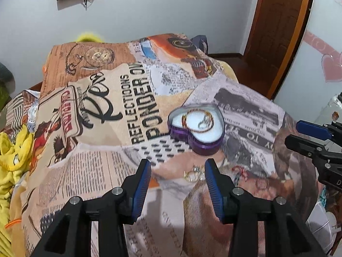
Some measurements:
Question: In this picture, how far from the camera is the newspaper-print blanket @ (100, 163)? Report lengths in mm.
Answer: 188 mm

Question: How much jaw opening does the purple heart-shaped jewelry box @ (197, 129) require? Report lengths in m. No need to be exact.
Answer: 0.10 m

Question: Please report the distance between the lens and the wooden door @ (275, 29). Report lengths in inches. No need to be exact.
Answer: 51 in

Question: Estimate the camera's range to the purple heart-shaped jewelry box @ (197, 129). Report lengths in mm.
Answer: 253 mm

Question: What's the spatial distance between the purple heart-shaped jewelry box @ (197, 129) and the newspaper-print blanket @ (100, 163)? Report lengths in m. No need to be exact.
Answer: 0.17 m

